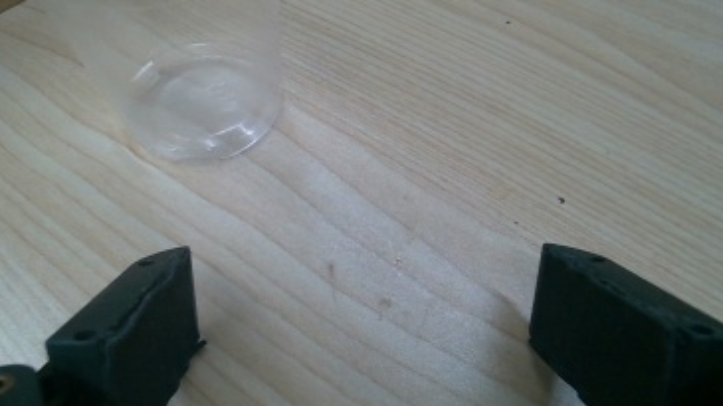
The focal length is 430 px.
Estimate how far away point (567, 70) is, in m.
0.145
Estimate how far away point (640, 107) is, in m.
0.137
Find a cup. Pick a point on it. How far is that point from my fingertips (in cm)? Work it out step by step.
Where the fingertips would meet: pixel (360, 262), depth ≈ 11.2 cm
Cup: pixel (179, 56), depth ≈ 14.8 cm
Forward = object depth - fingertip depth = 14.8 - 11.2 = 3.6 cm
Right of the fingertips ≈ -6.0 cm
Down from the fingertips ≈ -6.9 cm
Distance = sqrt(forward^2 + right^2 + down^2) = sqrt(3.6^2 + (-6.0)^2 + (-6.9)^2) = 9.8 cm
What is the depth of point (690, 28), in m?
0.156
